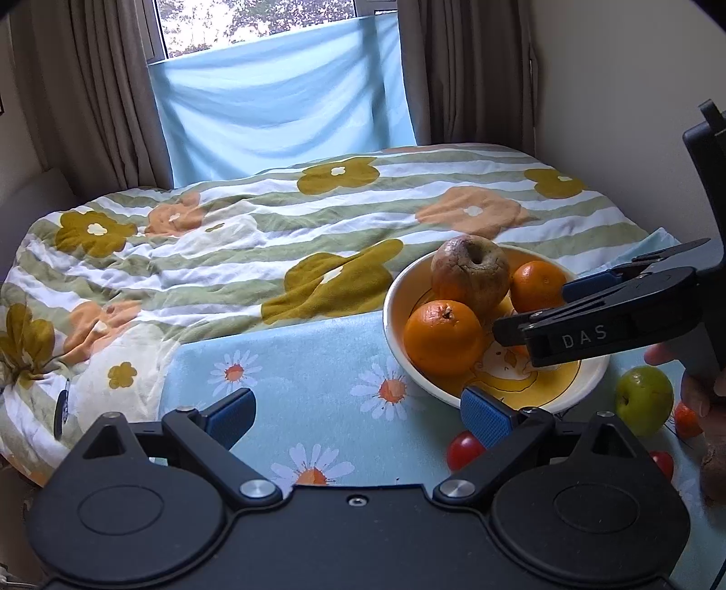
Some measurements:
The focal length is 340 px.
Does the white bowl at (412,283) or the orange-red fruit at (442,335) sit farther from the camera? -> The white bowl is the farther one.
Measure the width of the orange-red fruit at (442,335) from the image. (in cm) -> roughly 5.8 centimetres
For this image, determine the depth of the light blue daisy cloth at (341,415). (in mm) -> Its depth is about 255 millimetres.
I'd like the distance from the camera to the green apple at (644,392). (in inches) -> 6.9 inches from the camera.
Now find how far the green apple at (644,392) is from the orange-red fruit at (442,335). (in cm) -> Just about 16.5 centimetres.
